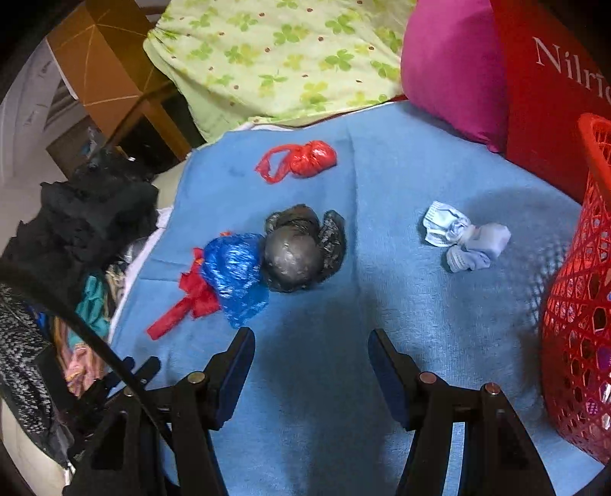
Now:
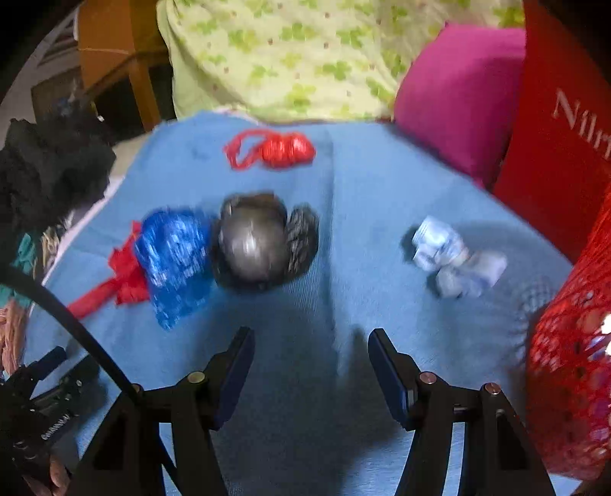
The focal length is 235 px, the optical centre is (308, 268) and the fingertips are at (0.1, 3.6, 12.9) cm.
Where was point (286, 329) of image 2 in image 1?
[327, 320]
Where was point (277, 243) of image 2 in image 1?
[310, 250]
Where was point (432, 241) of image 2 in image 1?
[440, 223]
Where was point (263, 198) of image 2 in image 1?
[297, 211]
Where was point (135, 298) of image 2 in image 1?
[208, 310]
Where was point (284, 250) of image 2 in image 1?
[318, 253]
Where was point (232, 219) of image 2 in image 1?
[273, 238]
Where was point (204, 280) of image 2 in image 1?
[262, 287]
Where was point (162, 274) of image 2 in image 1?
[227, 288]
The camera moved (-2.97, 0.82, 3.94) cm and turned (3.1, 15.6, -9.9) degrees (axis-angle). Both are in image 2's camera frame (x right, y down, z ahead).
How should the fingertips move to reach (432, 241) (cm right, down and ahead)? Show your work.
In image 1: (440, 223)
Lens distortion: too large to triangulate
Depth by eye ≈ 16.3 cm
Right of the camera ≈ 9.5 cm
Down from the camera ≈ -2.1 cm
From the fingertips = (right, down, depth) - fingertips = (9.5, -2.1, 16.3) - (0.1, 3.6, 12.9) = (9.4, -5.7, 3.4) cm
Between the fingers? no
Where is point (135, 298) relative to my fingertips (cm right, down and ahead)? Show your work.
In image 1: (208, 310)
Lens distortion: too large to triangulate
Depth by eye ≈ 17.3 cm
Right of the camera ≈ -16.2 cm
Down from the camera ≈ 2.9 cm
From the fingertips = (right, down, depth) - fingertips = (-16.2, 2.9, 17.3) - (0.1, 3.6, 12.9) = (-16.3, -0.7, 4.4) cm
Between the fingers? no
